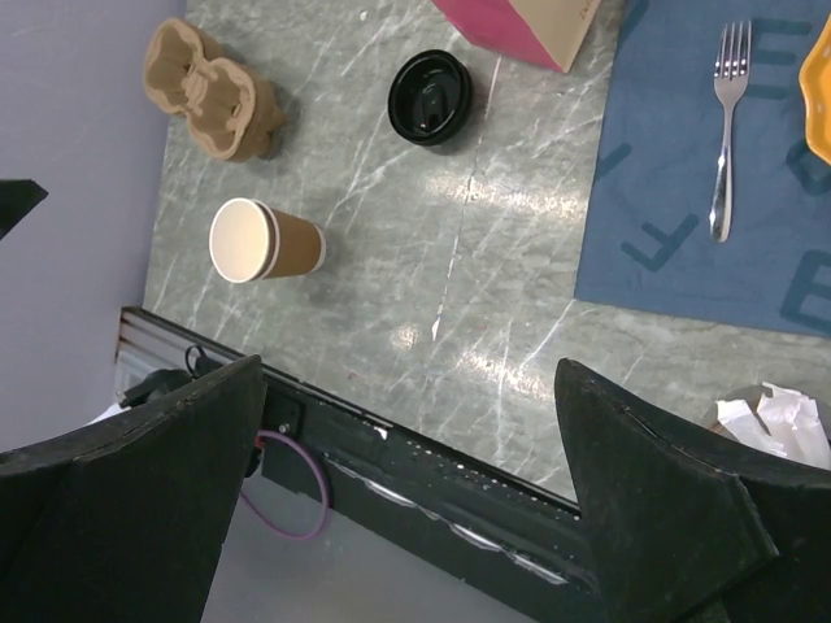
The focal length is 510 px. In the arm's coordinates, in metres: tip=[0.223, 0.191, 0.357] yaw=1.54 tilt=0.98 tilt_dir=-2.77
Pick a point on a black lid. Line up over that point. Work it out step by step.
Black lid: pixel (431, 91)
Going straight down, the gripper lands at: (622, 330)
Gap right in the picture ≈ -0.177 m
Gap up in the picture ≈ 0.239 m
Picture right, in the arm's axes = (cos(yaw), sin(yaw)) = (cos(1.54), sin(1.54)) = (0.031, 1.000)
Picture up, in the arm's axes = (-sin(yaw), cos(yaw)) = (-1.000, 0.031)
Move = gap right · picture right + gap up · picture up = -0.177 · (0.031, 1.000) + 0.239 · (-1.000, 0.031) = (-0.244, -0.170) m
Goal = tip + move = (0.223, 0.191) + (-0.244, -0.170) = (-0.021, 0.021) m
Length of the move = √((-0.244)² + (-0.170)²) = 0.297 m
Lined up before moving (within 0.02 m)? 0.297 ≥ 0.02, so no
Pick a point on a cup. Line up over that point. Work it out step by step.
Cup: pixel (257, 243)
Going straight down, the gripper lands at: (622, 330)
Gap right in the picture ≈ -0.333 m
Gap up in the picture ≈ 0.085 m
Picture right, in the arm's axes = (cos(yaw), sin(yaw)) = (cos(1.54), sin(1.54)) = (0.031, 1.000)
Picture up, in the arm's axes = (-sin(yaw), cos(yaw)) = (-1.000, 0.031)
Move = gap right · picture right + gap up · picture up = -0.333 · (0.031, 1.000) + 0.085 · (-1.000, 0.031) = (-0.095, -0.330) m
Goal = tip + move = (0.223, 0.191) + (-0.095, -0.330) = (0.128, -0.139) m
Length of the move = √((-0.095)² + (-0.330)²) = 0.343 m
Lined up before moving (within 0.02 m)? 0.343 ≥ 0.02, so no
